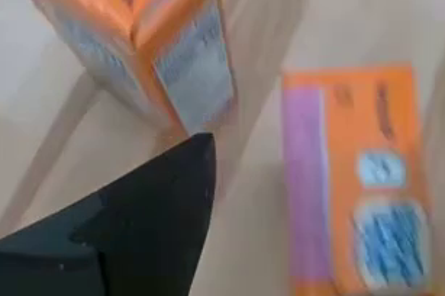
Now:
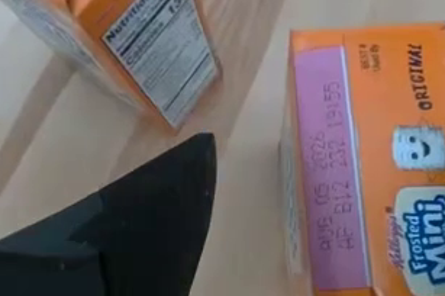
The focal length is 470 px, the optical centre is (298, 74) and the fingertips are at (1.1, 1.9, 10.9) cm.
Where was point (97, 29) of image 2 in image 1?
[151, 60]
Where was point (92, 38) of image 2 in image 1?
[144, 67]
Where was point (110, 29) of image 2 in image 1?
[159, 59]
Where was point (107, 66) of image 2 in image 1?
[150, 88]
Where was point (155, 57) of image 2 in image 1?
[188, 81]
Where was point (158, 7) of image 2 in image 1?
[196, 40]
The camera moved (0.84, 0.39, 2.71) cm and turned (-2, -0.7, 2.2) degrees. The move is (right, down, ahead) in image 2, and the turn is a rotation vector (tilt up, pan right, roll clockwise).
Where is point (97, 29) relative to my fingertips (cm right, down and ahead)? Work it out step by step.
In image 1: (151, 60)
Lens distortion: small
Without the rotation = (151, 60) rotated by (2, 0.7, -2.2) degrees = (156, 49)
Parallax in x = 156 - 97 = 59 px
Pixels from centre = 156 - 298 = -142 px
Depth = (focal length * move right - pixels from centre * move ahead) / parallax = (470 * 0.84 - (-142) * 2.71) / 59 = (394.8 - (-384.82)) / 59 = 779.62 / 59 = 13.2 cm
Right of the camera = (x - centre x) * depth / focal length = (97 - 298) * 13.2 / 470 = -5.6 cm
Down from the camera = (y - centre y) * depth / focal length = (29 - 74) * 13.2 / 470 = -1.3 cm
Offset = (right, down, depth) - fingertips = (-5.6, -1.3, 13.2) - (1.1, 1.9, 10.9) = (-6.7, -3.2, 2.3) cm
Is that point where the fingertips would close? no
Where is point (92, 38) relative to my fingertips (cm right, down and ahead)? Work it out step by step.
In image 1: (144, 67)
Lens distortion: small
Without the rotation = (144, 67) rotated by (2, 0.7, -2.2) degrees = (150, 56)
Parallax in x = 150 - 92 = 58 px
Pixels from centre = 150 - 298 = -148 px
Depth = (focal length * move right - pixels from centre * move ahead) / parallax = (470 * 0.84 - (-148) * 2.71) / 58 = (394.8 - (-401.08)) / 58 = 795.88 / 58 = 13.7 cm
Right of the camera = (x - centre x) * depth / focal length = (92 - 298) * 13.7 / 470 = -6.0 cm
Down from the camera = (y - centre y) * depth / focal length = (38 - 74) * 13.7 / 470 = -1.0 cm
Offset = (right, down, depth) - fingertips = (-6.0, -1.0, 13.7) - (1.1, 1.9, 10.9) = (-7.1, -2.9, 2.8) cm
Is that point where the fingertips would close? no
